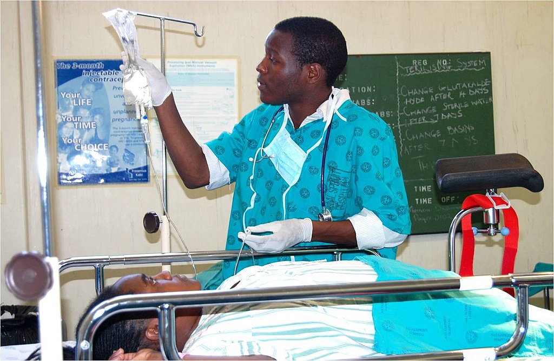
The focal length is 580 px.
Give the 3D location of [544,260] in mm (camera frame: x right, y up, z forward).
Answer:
(1790, -538, 3863)

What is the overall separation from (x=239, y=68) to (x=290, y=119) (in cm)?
146

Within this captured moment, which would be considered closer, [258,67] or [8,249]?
[258,67]

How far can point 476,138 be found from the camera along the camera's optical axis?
12.3ft

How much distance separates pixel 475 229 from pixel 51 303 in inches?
54.9

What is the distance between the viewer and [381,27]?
3.66 meters

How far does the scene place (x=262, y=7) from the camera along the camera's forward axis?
354 cm

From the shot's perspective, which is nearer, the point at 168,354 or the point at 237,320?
the point at 168,354

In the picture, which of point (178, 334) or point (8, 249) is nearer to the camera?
point (178, 334)

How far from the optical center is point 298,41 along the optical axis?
6.74ft

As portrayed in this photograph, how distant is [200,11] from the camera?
3471 millimetres

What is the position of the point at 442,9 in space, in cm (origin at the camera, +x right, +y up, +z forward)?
(107, 110, 373)

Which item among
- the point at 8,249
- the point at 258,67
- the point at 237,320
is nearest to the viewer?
the point at 237,320

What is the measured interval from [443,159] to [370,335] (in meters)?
0.72

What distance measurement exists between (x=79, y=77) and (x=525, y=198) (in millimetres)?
2938

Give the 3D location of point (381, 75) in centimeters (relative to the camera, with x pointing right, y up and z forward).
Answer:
(66, 66, 365)

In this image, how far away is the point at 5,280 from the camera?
795 millimetres

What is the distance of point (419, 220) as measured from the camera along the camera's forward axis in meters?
3.70

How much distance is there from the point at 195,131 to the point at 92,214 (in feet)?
2.55

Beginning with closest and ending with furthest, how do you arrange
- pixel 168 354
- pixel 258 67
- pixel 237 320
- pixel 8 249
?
pixel 168 354, pixel 237 320, pixel 258 67, pixel 8 249

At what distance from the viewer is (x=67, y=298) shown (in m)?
3.40

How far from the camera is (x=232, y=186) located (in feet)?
11.5

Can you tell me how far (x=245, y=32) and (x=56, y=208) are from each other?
154 centimetres
